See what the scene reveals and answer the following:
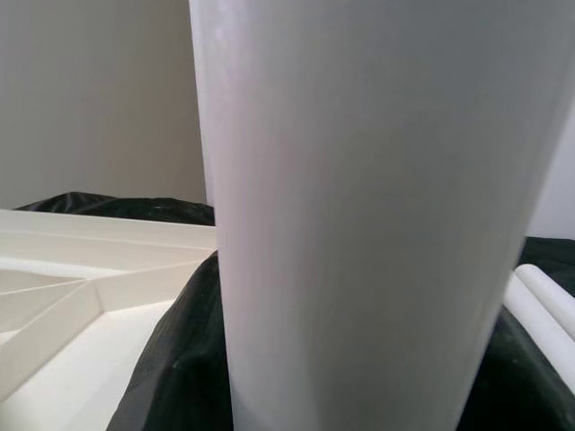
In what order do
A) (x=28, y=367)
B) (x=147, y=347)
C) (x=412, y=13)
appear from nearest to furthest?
1. (x=412, y=13)
2. (x=147, y=347)
3. (x=28, y=367)

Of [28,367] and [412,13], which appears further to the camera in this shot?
[28,367]

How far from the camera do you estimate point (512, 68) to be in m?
0.04

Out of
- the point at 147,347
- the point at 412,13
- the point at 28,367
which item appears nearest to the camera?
the point at 412,13

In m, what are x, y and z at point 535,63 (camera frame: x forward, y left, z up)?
(0.043, -0.030, 0.017)

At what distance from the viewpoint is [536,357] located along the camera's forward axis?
0.199ft

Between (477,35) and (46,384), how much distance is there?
0.871ft

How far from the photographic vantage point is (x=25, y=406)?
7.78 inches

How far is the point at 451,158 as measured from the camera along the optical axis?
45mm

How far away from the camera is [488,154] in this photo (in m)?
0.05

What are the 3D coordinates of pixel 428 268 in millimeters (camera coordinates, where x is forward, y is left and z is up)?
(51, -20, -9)

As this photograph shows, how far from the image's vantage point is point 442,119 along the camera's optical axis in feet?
0.14

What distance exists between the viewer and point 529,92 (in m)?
0.04

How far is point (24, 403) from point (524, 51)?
0.27m

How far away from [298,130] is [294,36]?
0.035 feet

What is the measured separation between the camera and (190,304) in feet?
0.21

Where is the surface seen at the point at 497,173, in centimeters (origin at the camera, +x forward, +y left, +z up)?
(4.8, -2.8, 0.5)

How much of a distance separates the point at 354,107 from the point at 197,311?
0.143ft

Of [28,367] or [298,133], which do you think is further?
[28,367]

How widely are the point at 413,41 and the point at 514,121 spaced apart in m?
0.02

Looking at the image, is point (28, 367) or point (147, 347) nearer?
point (147, 347)

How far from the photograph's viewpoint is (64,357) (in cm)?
22.7
